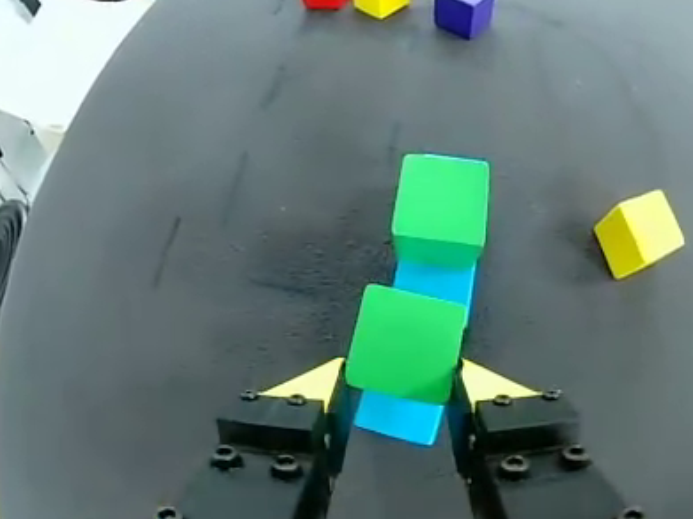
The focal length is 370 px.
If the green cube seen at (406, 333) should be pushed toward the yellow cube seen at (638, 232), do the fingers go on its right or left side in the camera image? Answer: left
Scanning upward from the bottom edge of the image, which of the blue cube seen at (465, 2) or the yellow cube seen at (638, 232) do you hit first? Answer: the yellow cube
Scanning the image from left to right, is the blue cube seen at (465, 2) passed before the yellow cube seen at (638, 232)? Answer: yes
